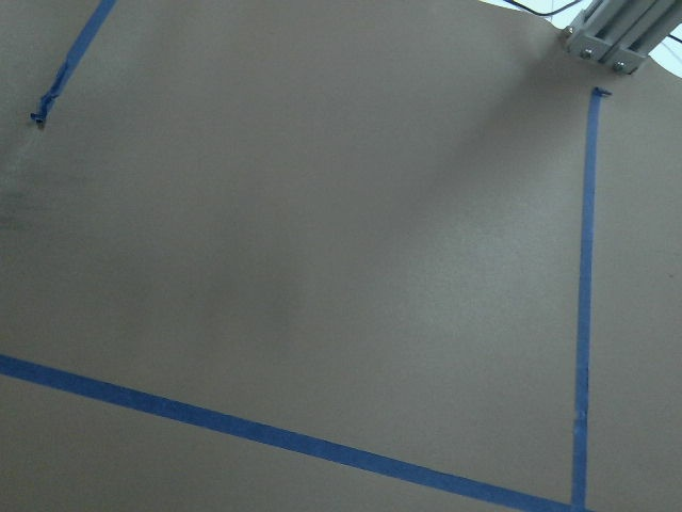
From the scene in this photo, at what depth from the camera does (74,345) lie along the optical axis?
0.914 ft

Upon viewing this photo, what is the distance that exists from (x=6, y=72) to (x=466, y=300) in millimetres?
345

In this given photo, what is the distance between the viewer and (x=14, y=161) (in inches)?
12.17

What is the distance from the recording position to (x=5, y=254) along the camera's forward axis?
28.9cm

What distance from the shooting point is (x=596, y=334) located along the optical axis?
349 millimetres

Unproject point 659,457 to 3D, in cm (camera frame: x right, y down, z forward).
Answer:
(20.9, 13.1, 32.5)

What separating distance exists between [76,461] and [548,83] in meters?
0.442

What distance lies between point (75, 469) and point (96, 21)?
30.2 centimetres

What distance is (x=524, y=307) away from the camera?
1.130 feet

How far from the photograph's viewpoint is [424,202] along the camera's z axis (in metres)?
0.360

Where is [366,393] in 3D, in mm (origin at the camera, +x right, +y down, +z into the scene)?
(15, 81, 298)

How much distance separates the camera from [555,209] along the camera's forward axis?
1.253 feet

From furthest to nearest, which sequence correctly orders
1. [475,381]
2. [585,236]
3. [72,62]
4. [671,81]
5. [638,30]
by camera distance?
[671,81] > [638,30] > [585,236] > [72,62] > [475,381]

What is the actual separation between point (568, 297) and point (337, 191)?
0.182m

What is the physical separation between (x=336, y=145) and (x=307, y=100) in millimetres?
43

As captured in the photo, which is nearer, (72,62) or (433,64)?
(72,62)

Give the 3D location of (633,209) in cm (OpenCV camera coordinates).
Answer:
(23.5, -4.0, 39.8)

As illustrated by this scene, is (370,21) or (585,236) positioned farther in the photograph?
(370,21)

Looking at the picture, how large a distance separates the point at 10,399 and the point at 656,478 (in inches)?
15.39

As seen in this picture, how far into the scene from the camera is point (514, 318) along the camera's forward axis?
339 mm

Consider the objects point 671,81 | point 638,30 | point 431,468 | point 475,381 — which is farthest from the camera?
point 671,81

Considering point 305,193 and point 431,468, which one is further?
point 305,193

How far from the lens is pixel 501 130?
0.398 m
